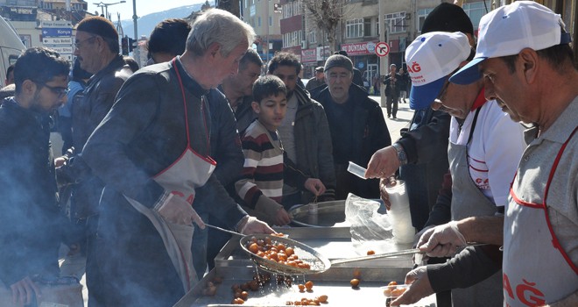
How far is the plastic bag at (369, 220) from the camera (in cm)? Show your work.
Edge pixels: (349, 193), (366, 254)
Real span ~ 33.1 cm
Span in pixels = sqrt((366 - 349)**2 + (254 - 193)**2) = 63 px
Focal length ~ 570 px
Distance = focal length * real span / span in pixels = 570 * 33.1 / 63 = 299.5 cm
